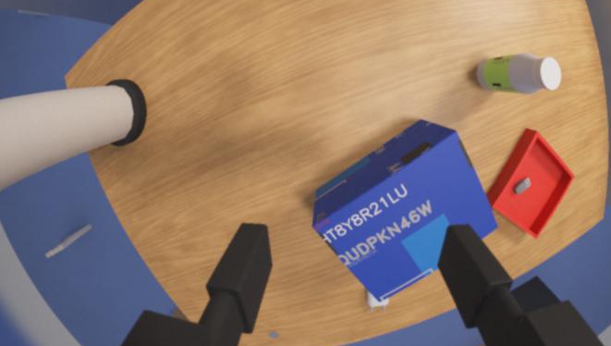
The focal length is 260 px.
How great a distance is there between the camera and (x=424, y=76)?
0.861 ft

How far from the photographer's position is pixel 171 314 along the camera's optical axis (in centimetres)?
168.5

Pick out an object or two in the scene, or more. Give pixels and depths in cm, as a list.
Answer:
- plug (521, 186): 27.5 cm
- bottle (519, 73): 17.8 cm
- coin (274, 334): 39.7 cm
- box (401, 207): 21.3 cm

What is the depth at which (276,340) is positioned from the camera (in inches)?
15.97

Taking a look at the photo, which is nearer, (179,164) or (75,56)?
(179,164)

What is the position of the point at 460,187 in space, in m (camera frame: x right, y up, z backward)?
(0.135, -0.013, -0.203)

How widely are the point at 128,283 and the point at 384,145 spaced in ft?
7.27

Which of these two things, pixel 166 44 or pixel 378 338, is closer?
pixel 166 44

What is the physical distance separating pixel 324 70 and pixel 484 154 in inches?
8.86

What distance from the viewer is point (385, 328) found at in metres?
0.38

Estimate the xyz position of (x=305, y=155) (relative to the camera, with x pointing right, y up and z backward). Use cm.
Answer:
(0.0, 2.0, -30.2)

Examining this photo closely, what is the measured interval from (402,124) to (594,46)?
39.4cm

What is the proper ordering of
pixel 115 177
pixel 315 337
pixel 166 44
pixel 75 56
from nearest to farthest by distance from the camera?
pixel 166 44
pixel 115 177
pixel 315 337
pixel 75 56

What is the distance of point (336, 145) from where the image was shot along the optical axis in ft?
0.97

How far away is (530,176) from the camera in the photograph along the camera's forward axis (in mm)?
279

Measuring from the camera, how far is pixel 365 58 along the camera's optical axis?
0.26 m

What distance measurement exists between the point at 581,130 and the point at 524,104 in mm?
151

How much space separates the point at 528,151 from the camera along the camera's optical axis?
0.816ft
